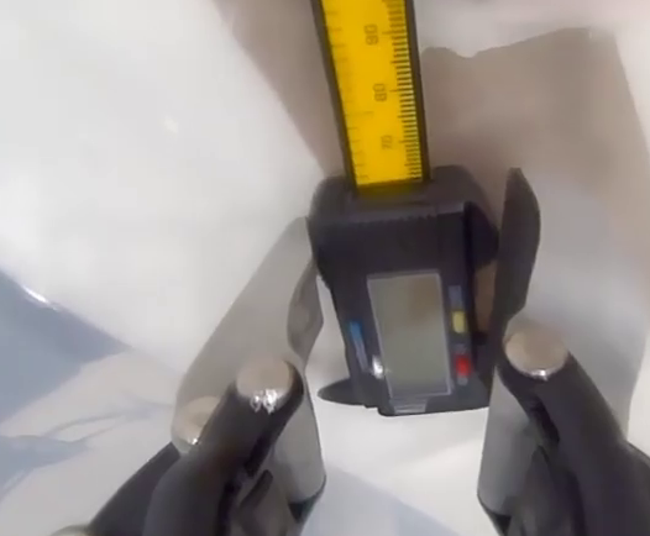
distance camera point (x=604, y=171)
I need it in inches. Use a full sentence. From the viewpoint of this photo, point (x=604, y=171) is 4.6 in away.
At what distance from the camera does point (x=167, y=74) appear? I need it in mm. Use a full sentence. In this image, the depth of point (x=167, y=74) is roughly 112 mm.
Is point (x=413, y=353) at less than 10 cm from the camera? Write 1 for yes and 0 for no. 0
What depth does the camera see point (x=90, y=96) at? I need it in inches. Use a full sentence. The camera sees point (x=90, y=96) at a depth of 4.6 in.
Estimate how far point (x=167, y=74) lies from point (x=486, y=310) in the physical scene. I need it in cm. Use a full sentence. Point (x=486, y=310) and point (x=167, y=74) are 7.6 cm apart.
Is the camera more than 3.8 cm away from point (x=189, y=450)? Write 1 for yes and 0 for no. 1
